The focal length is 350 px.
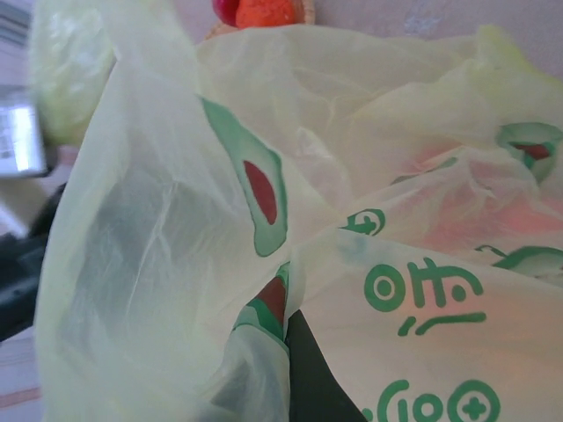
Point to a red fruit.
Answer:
(227, 10)

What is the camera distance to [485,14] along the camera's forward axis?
0.872 feet

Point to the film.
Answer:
[264, 264]
